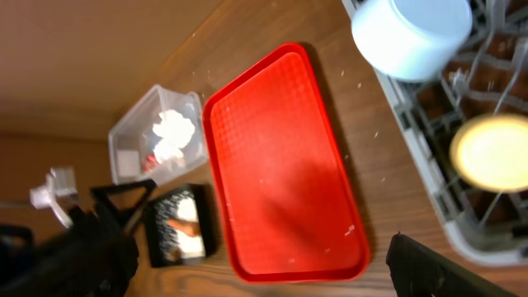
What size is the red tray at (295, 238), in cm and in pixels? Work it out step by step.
True size ≈ 40.6 cm
Opposite edges: (243, 73), (308, 280)
Size in the image = √((308 − 243)² + (280 − 73)²) = 217 px
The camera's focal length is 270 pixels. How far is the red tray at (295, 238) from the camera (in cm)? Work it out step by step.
Depth = focal length × true size ÷ size in the image = 270 × 40.6 ÷ 217 = 50.5 cm
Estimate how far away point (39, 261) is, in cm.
28.9
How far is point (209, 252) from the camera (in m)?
0.591
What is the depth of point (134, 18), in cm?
60.9
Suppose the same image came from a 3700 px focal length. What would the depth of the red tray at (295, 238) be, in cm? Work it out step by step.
Depth = focal length × true size ÷ size in the image = 3700 × 40.6 ÷ 217 = 692.3 cm
